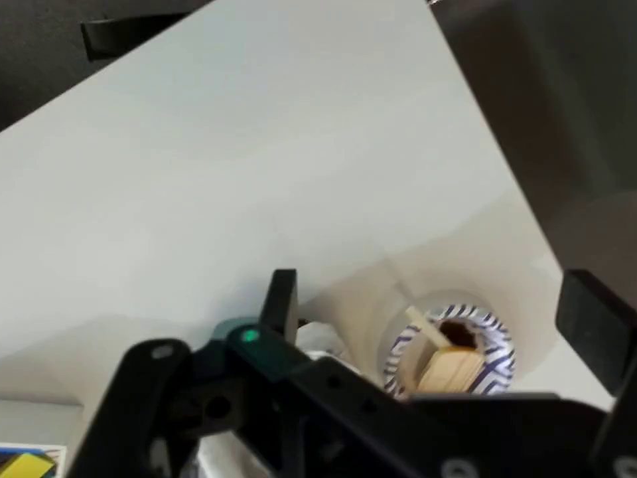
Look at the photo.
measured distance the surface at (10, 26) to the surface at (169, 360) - 129cm
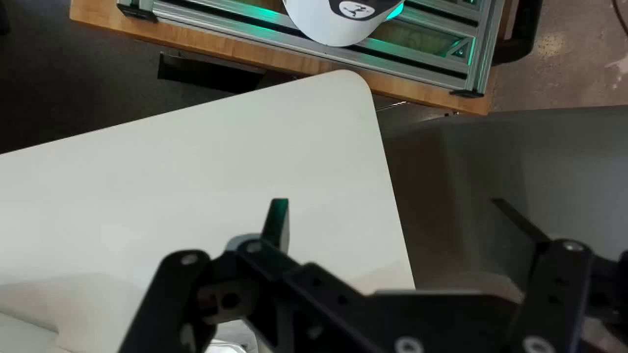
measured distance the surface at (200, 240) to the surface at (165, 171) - 11cm
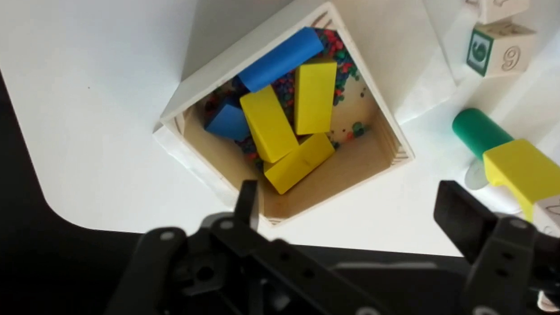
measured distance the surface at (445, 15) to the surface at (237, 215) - 23cm
